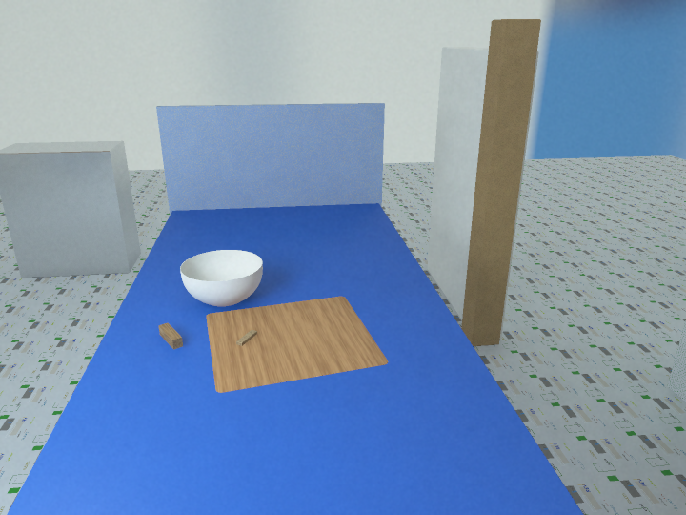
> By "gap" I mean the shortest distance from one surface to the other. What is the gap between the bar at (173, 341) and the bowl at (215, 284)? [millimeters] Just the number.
98
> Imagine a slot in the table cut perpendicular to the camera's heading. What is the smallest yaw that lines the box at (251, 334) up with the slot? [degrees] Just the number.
64
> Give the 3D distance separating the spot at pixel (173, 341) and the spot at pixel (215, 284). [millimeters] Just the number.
163
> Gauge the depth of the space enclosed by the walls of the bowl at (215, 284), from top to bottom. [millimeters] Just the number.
86
